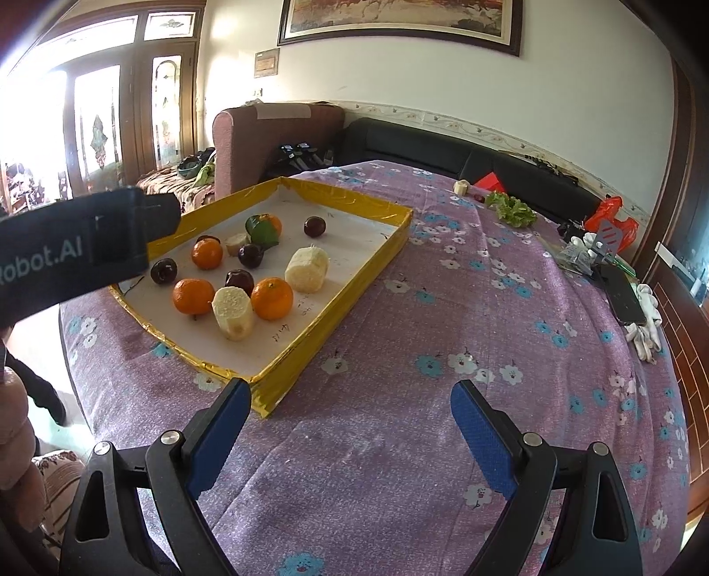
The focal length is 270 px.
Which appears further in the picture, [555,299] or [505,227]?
[505,227]

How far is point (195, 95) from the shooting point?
2.067 meters

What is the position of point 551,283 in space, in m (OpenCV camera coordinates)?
(0.304, -0.034, 0.329)

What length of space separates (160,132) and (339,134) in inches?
87.57

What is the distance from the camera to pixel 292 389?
0.582 ft

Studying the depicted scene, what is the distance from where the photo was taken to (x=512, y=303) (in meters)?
0.284

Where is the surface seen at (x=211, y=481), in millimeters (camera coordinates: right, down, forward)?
(-43, 54, 63)

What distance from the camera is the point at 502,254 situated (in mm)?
372

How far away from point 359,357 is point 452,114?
1827 mm

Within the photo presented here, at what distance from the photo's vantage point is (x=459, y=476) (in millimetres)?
138

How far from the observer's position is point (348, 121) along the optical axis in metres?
1.693

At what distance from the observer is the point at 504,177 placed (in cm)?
121.9

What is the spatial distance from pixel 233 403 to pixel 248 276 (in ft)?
0.532

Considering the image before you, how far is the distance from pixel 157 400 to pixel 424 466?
18.0 cm

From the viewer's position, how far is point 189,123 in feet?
7.360

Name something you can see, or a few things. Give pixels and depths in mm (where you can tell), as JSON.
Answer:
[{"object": "red bag", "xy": [613, 221]}, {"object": "phone", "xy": [623, 294]}, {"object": "lettuce leaf", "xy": [511, 208], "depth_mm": 527}]

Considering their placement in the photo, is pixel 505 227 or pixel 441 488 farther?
pixel 505 227

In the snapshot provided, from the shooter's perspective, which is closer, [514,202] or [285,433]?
[285,433]
